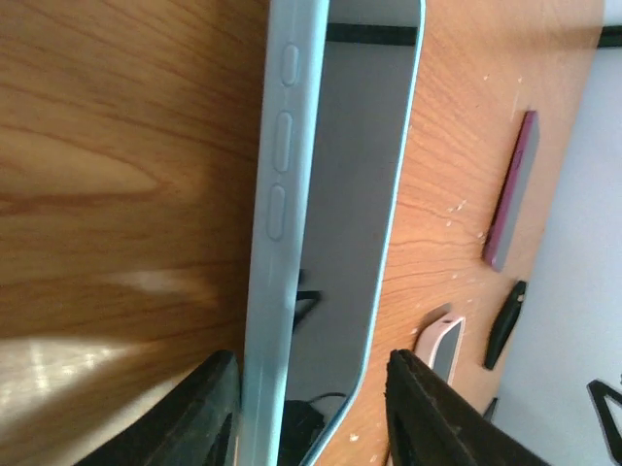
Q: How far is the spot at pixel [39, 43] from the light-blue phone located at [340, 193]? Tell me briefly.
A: approx 8cm
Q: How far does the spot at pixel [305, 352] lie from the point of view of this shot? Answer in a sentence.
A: I'd estimate 12cm.
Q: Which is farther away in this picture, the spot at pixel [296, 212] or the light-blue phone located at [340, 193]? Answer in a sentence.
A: The more distant is the light-blue phone located at [340, 193].
